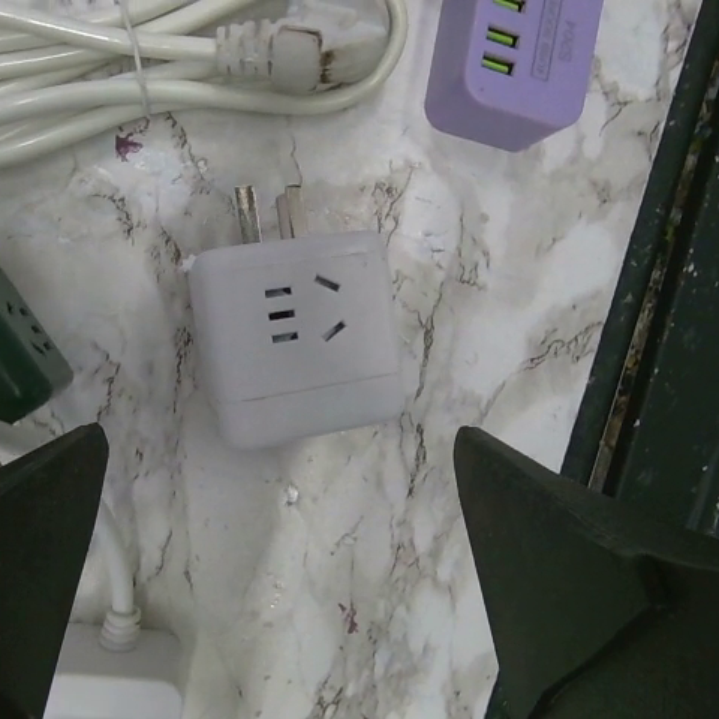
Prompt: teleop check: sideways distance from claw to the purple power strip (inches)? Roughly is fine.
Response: Right by 3 inches.

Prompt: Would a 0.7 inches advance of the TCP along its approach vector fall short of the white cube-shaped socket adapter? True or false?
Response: True.

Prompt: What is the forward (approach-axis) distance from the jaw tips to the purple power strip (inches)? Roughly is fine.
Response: 5 inches.

